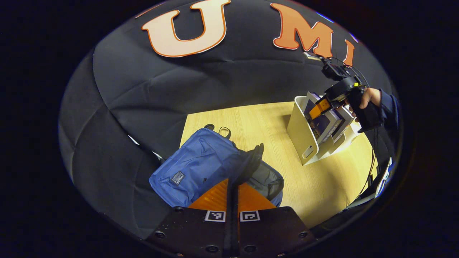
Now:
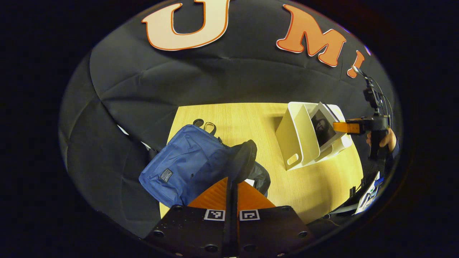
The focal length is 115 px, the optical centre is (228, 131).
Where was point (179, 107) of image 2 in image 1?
[188, 115]
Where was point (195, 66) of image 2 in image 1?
[201, 72]
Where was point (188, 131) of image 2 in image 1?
[202, 134]
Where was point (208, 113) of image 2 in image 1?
[217, 118]
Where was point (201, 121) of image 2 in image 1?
[212, 126]
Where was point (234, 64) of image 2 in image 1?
[237, 66]
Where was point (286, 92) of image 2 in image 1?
[291, 90]
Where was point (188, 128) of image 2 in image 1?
[202, 131]
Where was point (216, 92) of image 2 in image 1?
[223, 96]
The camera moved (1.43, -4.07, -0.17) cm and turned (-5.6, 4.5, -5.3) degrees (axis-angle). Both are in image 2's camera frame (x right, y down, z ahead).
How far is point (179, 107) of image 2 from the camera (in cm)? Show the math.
Match in image 1: (188, 115)
Lens distortion: too large to triangulate
Depth by eye ≈ 66.3 cm
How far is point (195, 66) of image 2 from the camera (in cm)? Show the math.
Match in image 1: (201, 72)
Lens distortion: too large to triangulate
Depth by eye ≈ 37.9 cm
